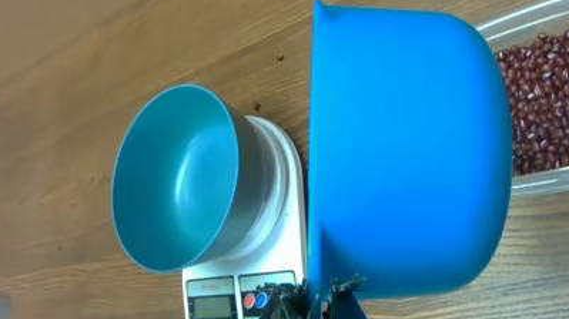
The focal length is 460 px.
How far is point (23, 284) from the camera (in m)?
0.686
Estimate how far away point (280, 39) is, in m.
0.510
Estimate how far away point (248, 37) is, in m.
0.538
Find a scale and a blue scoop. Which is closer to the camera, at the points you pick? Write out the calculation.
Scale: pixel (267, 261), depth: about 42.6 cm
Blue scoop: pixel (409, 108), depth: about 9.4 cm
Compare the depths: 9.4 < 42.6
Closer to the camera: blue scoop
